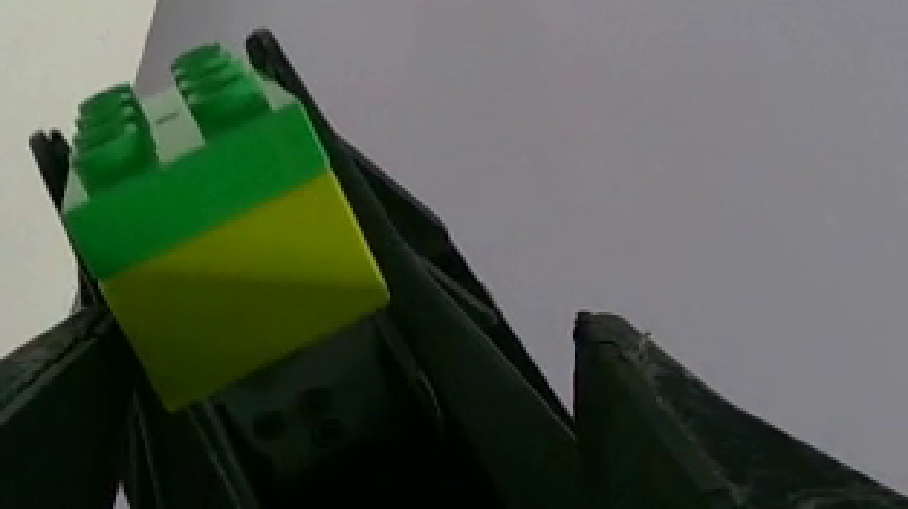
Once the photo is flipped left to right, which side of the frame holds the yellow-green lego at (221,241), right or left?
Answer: Right.
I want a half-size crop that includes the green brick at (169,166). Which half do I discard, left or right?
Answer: Right.
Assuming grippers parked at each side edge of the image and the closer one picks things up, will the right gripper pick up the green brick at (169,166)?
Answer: No.
